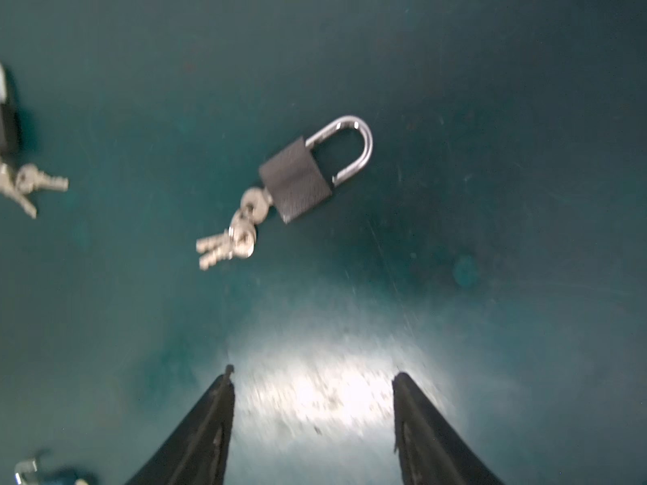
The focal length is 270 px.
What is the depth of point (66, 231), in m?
0.186
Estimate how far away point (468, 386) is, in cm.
14.0
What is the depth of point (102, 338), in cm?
18.6
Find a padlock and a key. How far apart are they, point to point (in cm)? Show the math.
Padlock: at (298, 187), depth: about 14.0 cm
Key: at (31, 179), depth: about 18.5 cm
Gap in the image plane: about 18.5 cm
Depth gap = 18.5 - 14.0 = 4.5 cm
Straight-line distance = sqrt(gap in the image plane^2 + depth gap^2) = sqrt(18.5^2 + 4.5^2) = 19.0 cm
